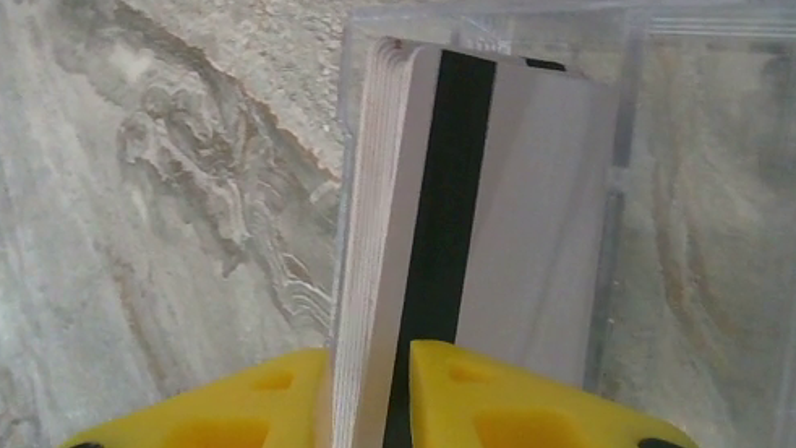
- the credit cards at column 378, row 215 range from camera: 99 mm
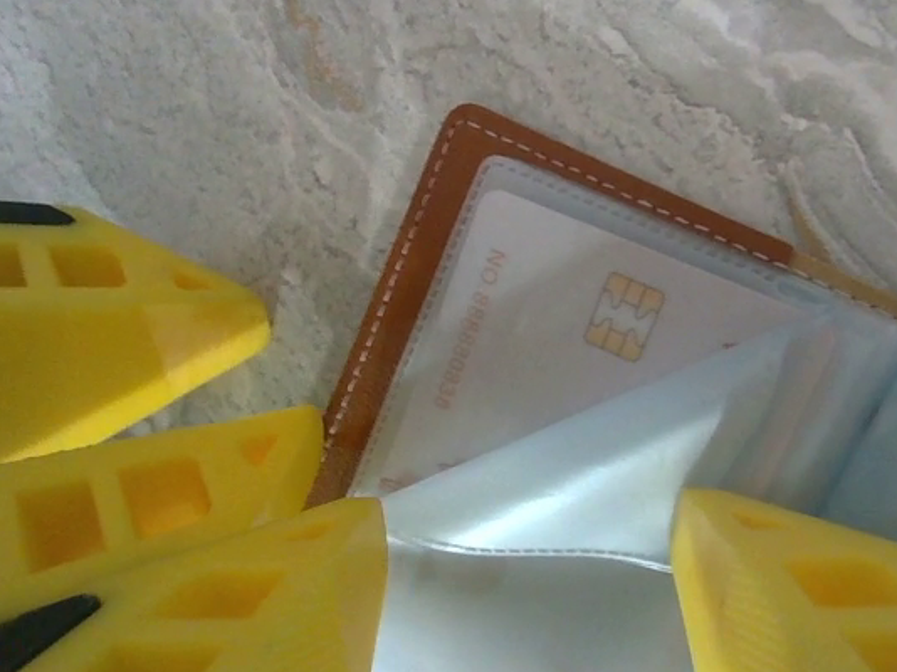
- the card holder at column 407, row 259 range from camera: 109 mm
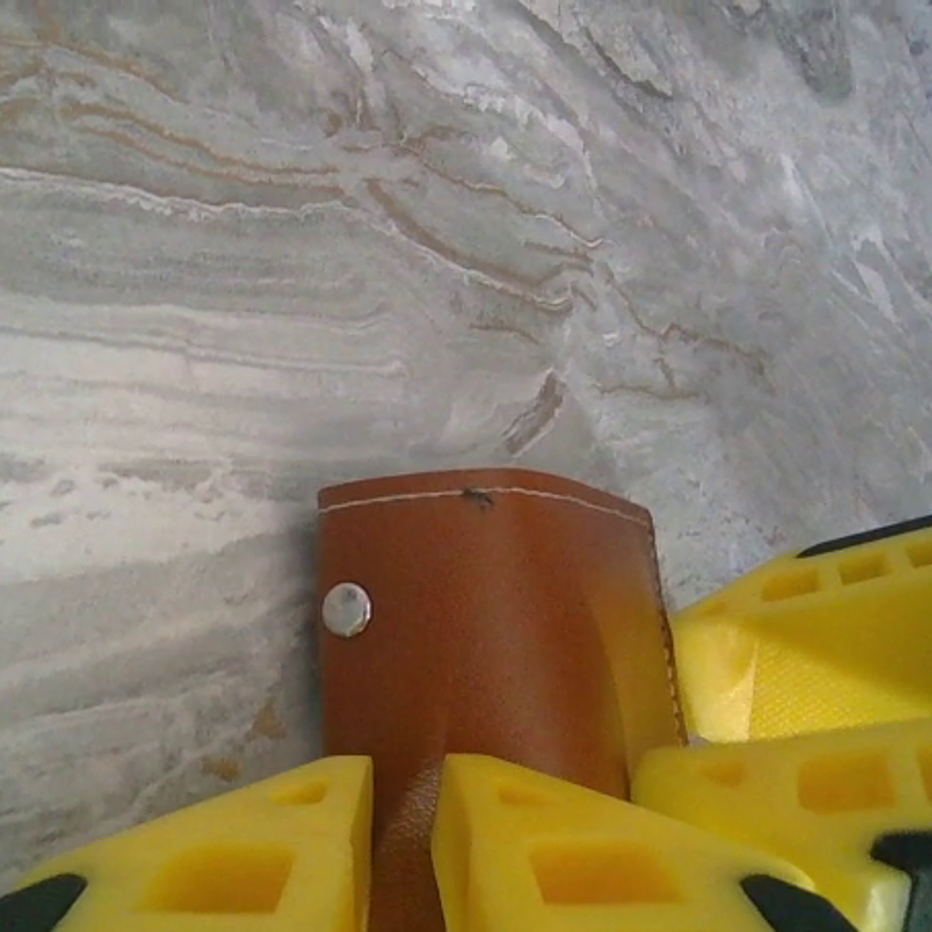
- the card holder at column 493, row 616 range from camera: 97 mm
